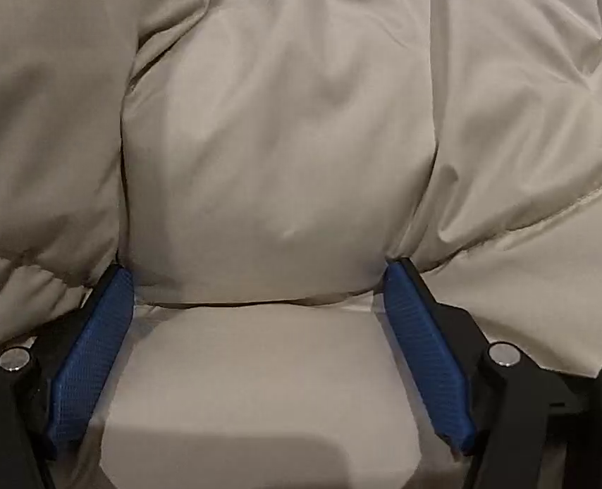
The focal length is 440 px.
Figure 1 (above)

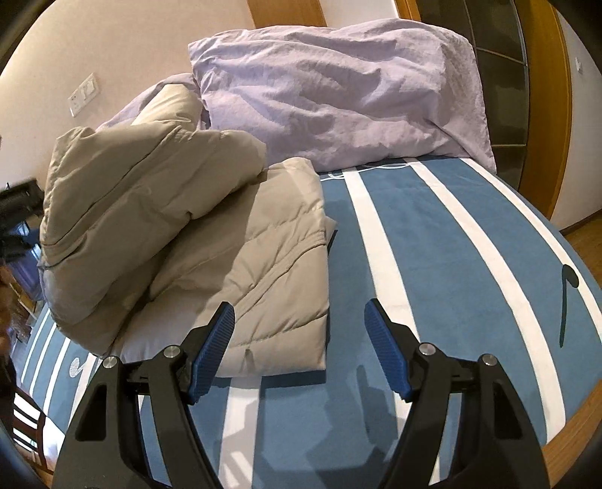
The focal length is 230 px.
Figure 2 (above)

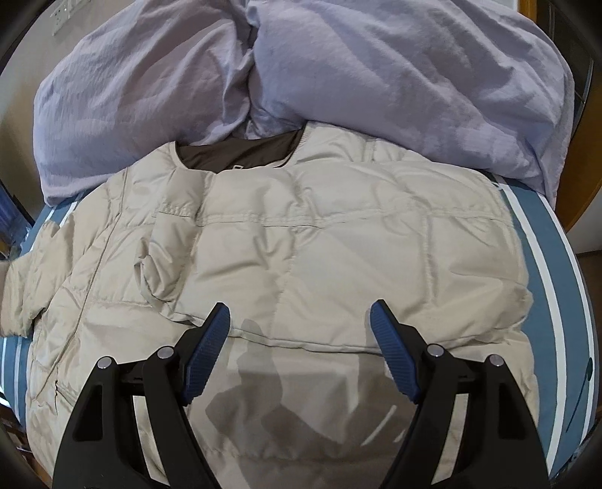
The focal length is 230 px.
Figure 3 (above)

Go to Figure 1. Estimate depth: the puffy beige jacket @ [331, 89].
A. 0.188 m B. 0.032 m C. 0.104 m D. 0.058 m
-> C.
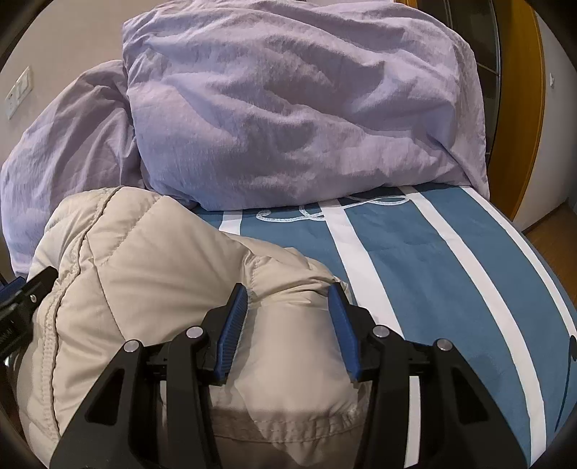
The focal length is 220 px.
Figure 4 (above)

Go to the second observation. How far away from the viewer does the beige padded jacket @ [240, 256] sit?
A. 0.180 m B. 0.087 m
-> A.
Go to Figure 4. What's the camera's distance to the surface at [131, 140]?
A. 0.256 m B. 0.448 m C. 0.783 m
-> A.
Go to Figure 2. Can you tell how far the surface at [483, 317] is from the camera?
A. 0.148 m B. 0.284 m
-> A.
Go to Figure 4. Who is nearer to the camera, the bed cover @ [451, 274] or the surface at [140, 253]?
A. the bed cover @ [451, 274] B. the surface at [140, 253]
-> B.
